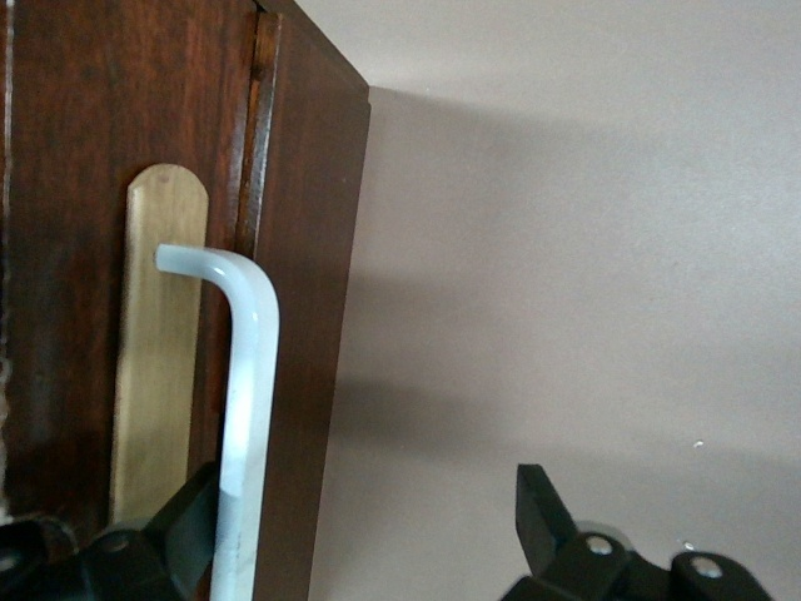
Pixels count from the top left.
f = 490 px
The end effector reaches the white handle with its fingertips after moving 2.9 cm to the left, 6.9 cm up and 3.6 cm back.
